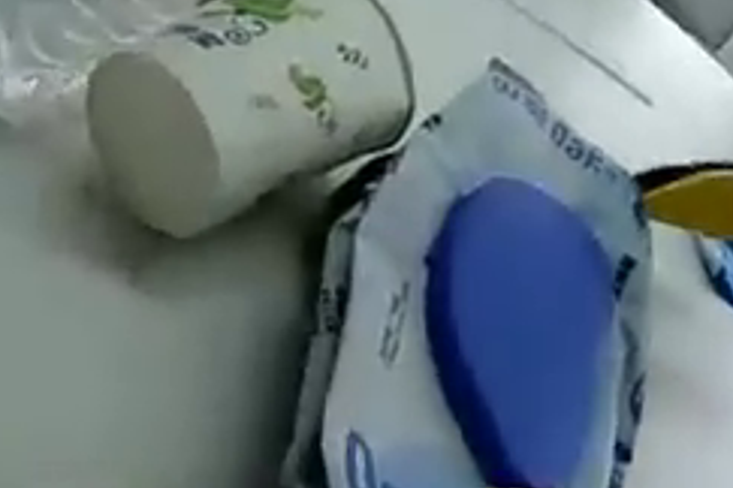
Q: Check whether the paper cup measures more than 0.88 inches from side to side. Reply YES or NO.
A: YES.
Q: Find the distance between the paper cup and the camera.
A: 6.3 inches.
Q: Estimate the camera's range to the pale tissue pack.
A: 4.4 inches.
